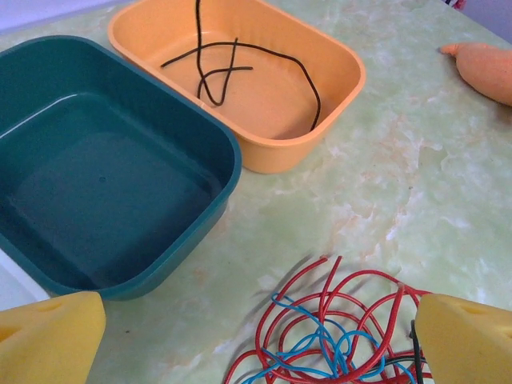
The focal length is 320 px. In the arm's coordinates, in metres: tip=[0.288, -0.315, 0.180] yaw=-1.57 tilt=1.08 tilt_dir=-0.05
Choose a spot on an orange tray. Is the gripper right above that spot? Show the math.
Orange tray: at (269, 108)
Where the gripper would land: (239, 349)
Error right in the picture: about 0.022 m
Error up in the picture: about 0.242 m
Picture right, in the arm's axes = (cos(yaw), sin(yaw)) = (cos(-1.57), sin(-1.57)) = (0.001, -1.000)
Picture up, in the arm's axes = (-sin(yaw), cos(yaw)) = (1.000, 0.001)
Move = error right * picture right + error up * picture up = 0.022 * (0.001, -1.000) + 0.242 * (1.000, 0.001) = (0.242, -0.022) m
Goal = tip + move = (0.288, -0.315) + (0.242, -0.022) = (0.530, -0.337) m
Length of the move = sqrt(0.242^2 + (-0.022)^2) = 0.243 m
Lined up (within 0.02 m)? 0.243 >= 0.02, so no
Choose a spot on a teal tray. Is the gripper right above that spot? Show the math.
Teal tray: at (120, 174)
Where the gripper would land: (239, 349)
Error right in the picture: about -0.119 m
Error up in the picture: about 0.144 m
Picture right, in the arm's axes = (cos(yaw), sin(yaw)) = (cos(-1.57), sin(-1.57)) = (0.001, -1.000)
Picture up, in the arm's axes = (-sin(yaw), cos(yaw)) = (1.000, 0.001)
Move = error right * picture right + error up * picture up = -0.119 * (0.001, -1.000) + 0.144 * (1.000, 0.001) = (0.144, 0.119) m
Goal = tip + move = (0.288, -0.315) + (0.144, 0.119) = (0.432, -0.196) m
Length of the move = sqrt(0.144^2 + 0.119^2) = 0.187 m
Lined up (within 0.02 m)? 0.187 >= 0.02, so no
